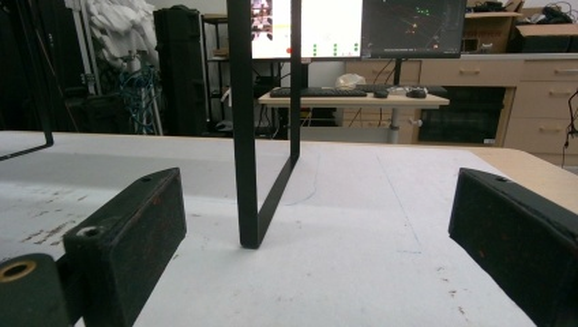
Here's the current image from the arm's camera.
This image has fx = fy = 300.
In this image, the depth of the keyboard at (321,91) is roughly 1.38 m.
Measured from the camera, the surface at (349,93) is 1.30 m away.
A straight line from the keyboard at (321,91) to the surface at (560,66) would be 1.84 m long.
The camera is separated from the surface at (74,38) by 2.02 m.
